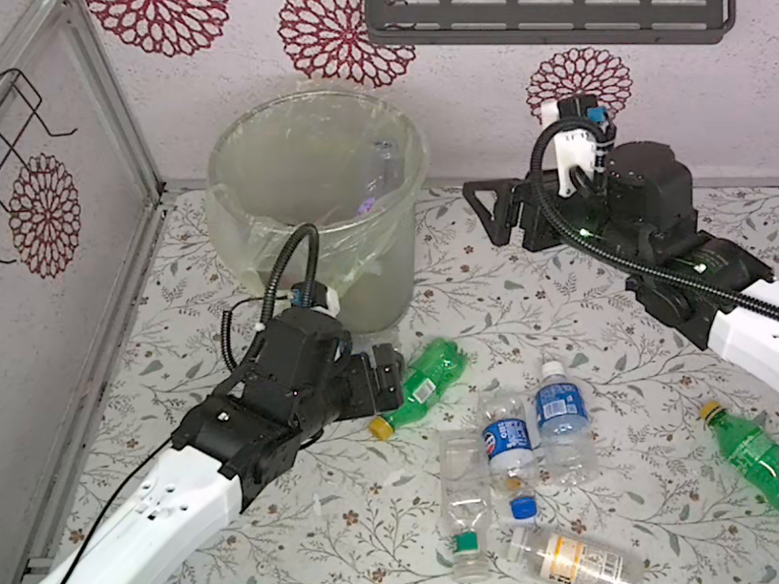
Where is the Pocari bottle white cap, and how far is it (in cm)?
(563, 448), 93.4 cm
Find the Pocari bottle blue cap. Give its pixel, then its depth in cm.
(505, 431), 88.0 cm
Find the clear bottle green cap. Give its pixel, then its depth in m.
(466, 448), 0.882 m
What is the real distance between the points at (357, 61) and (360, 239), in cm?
38.7
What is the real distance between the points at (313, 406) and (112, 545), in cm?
21.1
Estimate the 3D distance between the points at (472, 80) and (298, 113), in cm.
30.7
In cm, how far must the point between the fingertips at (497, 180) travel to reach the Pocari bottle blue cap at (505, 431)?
32.4
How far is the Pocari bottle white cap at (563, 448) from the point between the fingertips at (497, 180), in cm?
39.1
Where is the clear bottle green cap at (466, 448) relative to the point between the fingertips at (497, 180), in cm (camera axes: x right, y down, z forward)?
-3.2, 32.0, 12.6
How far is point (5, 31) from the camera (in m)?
0.890
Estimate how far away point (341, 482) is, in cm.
90.0
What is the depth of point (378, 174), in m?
0.987
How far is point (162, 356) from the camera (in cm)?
102.1
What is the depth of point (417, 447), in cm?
93.1
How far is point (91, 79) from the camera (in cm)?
106.5
